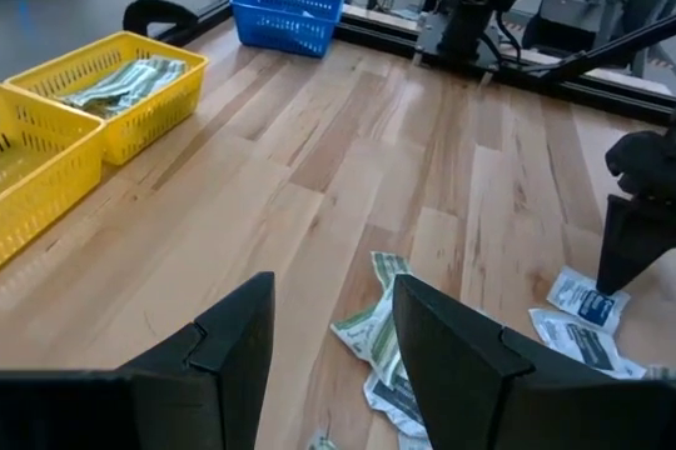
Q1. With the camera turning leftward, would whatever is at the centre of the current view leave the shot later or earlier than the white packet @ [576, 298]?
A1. later

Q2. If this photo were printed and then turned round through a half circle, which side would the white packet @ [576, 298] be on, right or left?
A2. left

